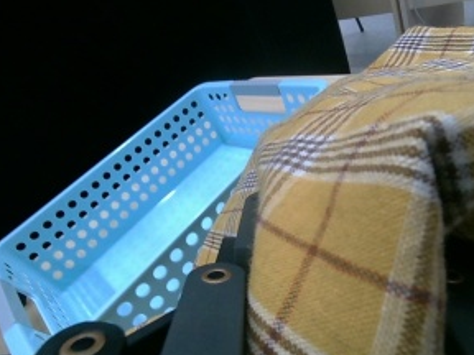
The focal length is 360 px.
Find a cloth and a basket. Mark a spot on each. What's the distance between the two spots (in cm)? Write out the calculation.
Cloth: at (461, 142), depth ≈ 5.9 cm
Basket: at (97, 257), depth ≈ 39.5 cm
Offset in the image plane ≈ 24.3 cm
Depth offset = 39.5 − 5.9 = 33.6 cm
Distance = √(offset in the image plane² + depth offset²) = √(24.3² + 33.6²) = 41.5 cm
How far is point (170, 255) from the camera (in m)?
0.237
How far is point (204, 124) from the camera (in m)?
0.461
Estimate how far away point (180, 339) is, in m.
0.061
